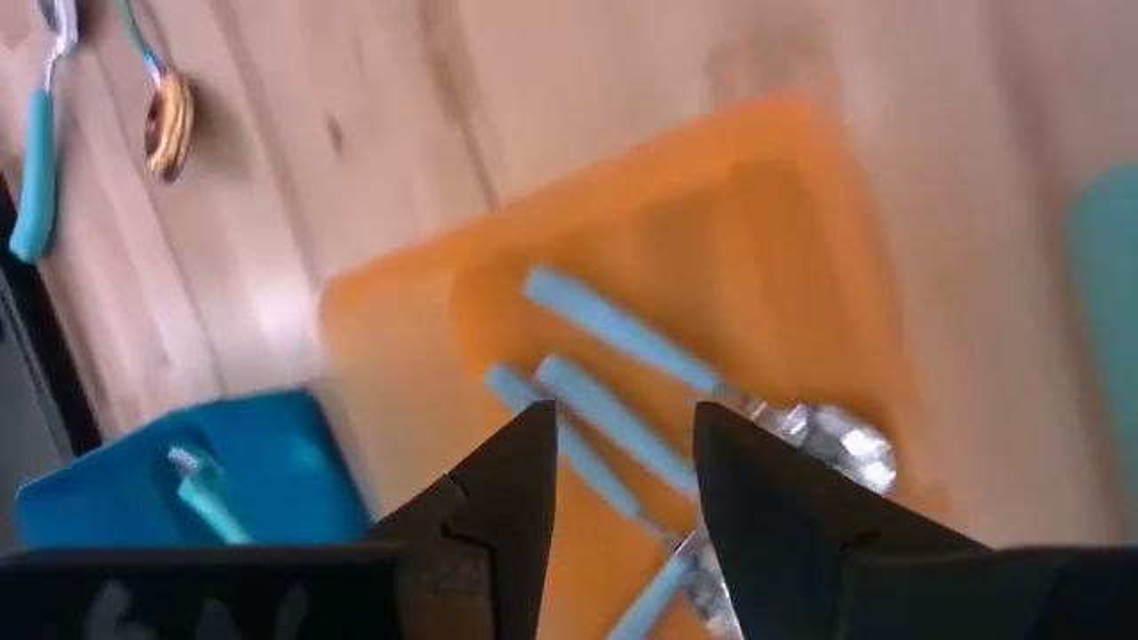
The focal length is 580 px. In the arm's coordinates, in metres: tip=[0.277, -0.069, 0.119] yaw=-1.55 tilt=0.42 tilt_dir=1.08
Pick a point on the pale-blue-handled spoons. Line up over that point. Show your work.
Pale-blue-handled spoons: pixel (609, 415)
Where the gripper would land: (719, 330)
Gap right in the picture ≈ -0.045 m
Gap up in the picture ≈ -0.038 m
Picture right, in the arm's axes = (cos(yaw), sin(yaw)) = (cos(-1.55), sin(-1.55)) = (0.021, -1.000)
Picture up, in the arm's axes = (-sin(yaw), cos(yaw)) = (1.000, 0.021)
Move = gap right × picture right + gap up × picture up = -0.045 × (0.021, -1.000) + (-0.038) × (1.000, 0.021) = (-0.039, 0.044) m
Target = tip + move = (0.277, -0.069) + (-0.039, 0.044) = (0.238, -0.025) m
Length of the move = √((-0.039)² + 0.044²) = 0.059 m
Lined up to begin with (within 0.02 m)? 0.059 ≥ 0.02, so no
